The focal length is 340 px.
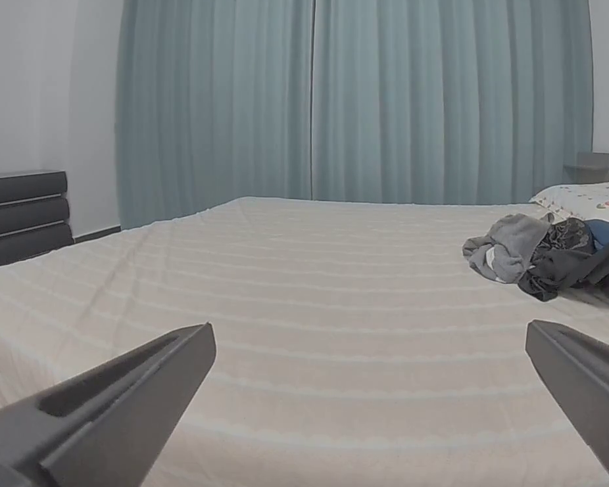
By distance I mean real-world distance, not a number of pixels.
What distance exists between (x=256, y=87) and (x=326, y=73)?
460mm

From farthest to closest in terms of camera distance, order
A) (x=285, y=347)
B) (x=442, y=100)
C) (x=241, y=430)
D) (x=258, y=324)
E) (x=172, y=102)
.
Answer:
(x=172, y=102)
(x=442, y=100)
(x=258, y=324)
(x=285, y=347)
(x=241, y=430)

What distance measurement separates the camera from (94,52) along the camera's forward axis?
2.098m

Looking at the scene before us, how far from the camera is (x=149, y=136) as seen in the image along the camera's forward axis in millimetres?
2363

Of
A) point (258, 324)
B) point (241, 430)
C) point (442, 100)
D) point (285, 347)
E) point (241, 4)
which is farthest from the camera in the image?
point (241, 4)

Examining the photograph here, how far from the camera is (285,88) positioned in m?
1.933

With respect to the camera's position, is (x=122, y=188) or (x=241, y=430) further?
(x=122, y=188)

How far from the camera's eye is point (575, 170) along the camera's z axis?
4.953 ft

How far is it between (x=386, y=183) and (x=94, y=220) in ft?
7.060

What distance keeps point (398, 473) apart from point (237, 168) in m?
2.063

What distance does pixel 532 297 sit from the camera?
58.2 centimetres

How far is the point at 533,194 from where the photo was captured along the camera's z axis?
1.673m

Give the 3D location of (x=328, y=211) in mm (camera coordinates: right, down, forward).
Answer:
(104, -141, 1508)

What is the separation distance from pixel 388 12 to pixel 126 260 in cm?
180.4

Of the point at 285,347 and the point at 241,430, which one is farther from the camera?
the point at 285,347

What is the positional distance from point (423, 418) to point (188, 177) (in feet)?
7.443

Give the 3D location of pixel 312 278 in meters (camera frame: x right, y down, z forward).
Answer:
(0.017, 0.078, 0.773)

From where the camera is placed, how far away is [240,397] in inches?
16.65

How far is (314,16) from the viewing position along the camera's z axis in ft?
5.756

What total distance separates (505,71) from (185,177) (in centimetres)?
217.0

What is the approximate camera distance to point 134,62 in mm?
2265

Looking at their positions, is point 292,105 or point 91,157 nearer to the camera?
point 292,105

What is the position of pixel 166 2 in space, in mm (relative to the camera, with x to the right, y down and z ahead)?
(-1102, -1683, 2056)
